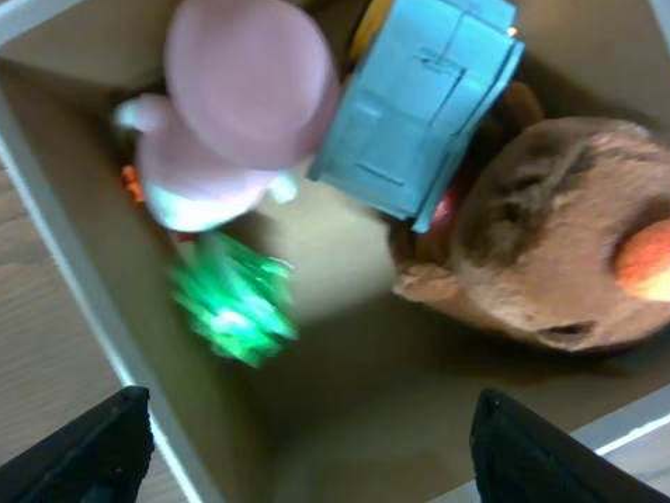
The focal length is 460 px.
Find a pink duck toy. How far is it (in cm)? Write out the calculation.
Pixel: (242, 121)
Edge pixels: (167, 79), (302, 158)
Apparent size = √((302 − 167)² + (158 − 79)²) = 156 px
Actual size ≈ 4.8 cm
Distance = focal length × actual size / apparent size = 460 × 4.8 / 156 = 14.2 cm
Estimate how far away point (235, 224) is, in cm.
22.4
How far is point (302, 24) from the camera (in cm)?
14.2
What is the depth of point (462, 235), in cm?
14.5
